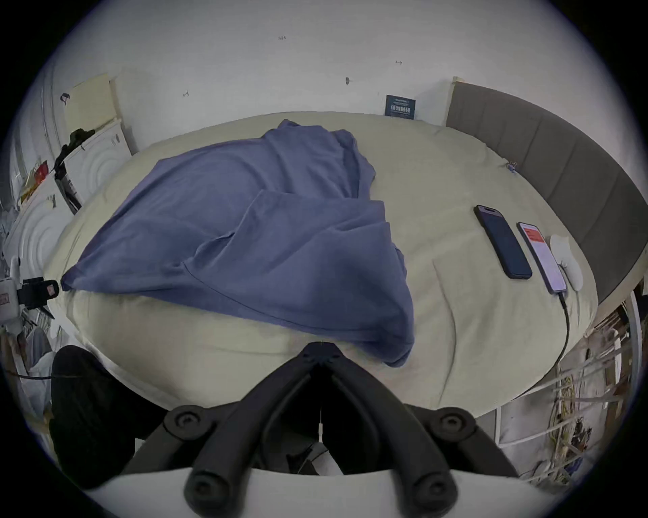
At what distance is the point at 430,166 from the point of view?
347 mm

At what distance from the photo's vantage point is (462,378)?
120 millimetres

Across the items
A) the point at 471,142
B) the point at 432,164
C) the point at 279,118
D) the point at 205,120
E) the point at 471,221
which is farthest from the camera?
the point at 205,120

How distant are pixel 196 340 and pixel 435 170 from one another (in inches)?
19.17

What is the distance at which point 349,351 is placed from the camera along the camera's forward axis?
0.478ft

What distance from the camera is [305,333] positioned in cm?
15.6

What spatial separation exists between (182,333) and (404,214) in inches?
11.93

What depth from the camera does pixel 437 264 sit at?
0.646 feet

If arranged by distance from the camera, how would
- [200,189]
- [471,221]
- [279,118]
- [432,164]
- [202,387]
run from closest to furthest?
[202,387] < [471,221] < [200,189] < [432,164] < [279,118]

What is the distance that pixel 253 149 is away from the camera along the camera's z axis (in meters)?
0.376

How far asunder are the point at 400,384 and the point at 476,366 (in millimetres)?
82

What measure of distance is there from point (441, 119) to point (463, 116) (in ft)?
0.847

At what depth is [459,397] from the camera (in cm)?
11.0

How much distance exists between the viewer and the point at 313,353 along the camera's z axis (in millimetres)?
92

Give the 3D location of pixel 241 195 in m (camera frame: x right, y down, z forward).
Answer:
(-0.129, -0.099, 0.270)

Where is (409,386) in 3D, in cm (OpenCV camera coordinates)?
(6.9, 10.3, 12.3)

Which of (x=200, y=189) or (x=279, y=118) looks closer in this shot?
(x=200, y=189)

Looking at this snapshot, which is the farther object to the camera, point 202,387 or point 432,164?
point 432,164

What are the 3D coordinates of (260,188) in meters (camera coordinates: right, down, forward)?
(-0.100, -0.112, 0.278)

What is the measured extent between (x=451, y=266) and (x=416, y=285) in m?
0.060

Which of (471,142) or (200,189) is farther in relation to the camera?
(471,142)

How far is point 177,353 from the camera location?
0.435 feet

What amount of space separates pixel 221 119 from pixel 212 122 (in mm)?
72
